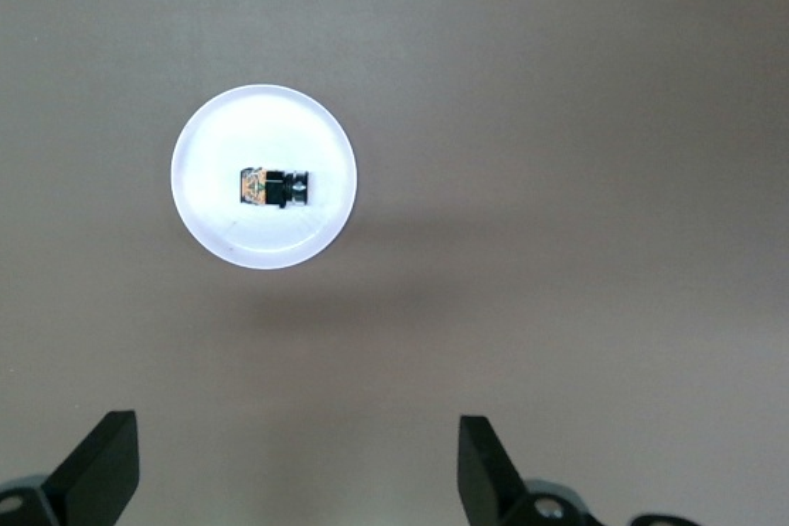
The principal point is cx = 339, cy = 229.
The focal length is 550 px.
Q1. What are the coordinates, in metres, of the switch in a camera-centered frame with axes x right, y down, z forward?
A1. (-0.065, -0.040, 0.551)

